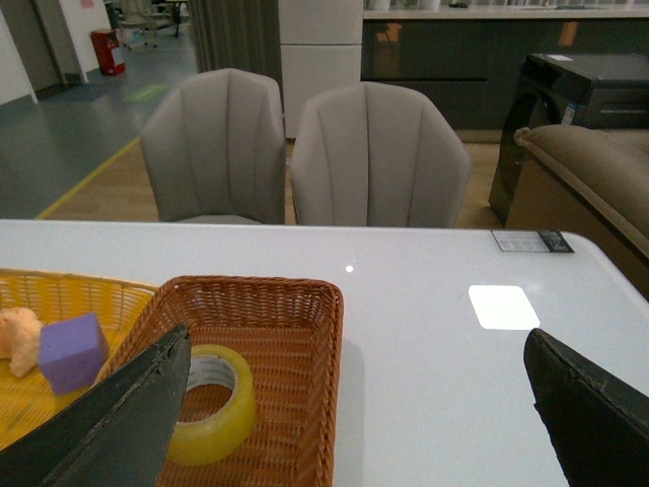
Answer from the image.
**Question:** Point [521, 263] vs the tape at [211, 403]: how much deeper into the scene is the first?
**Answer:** 28.2 cm

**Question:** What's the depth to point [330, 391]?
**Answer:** 40.0 cm

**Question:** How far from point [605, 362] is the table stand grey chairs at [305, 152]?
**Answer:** 68.8 cm

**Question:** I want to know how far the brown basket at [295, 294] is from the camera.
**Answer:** 54.3 cm

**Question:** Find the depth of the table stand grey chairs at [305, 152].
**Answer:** 93.2 cm

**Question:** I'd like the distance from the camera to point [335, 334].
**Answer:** 46.1 cm

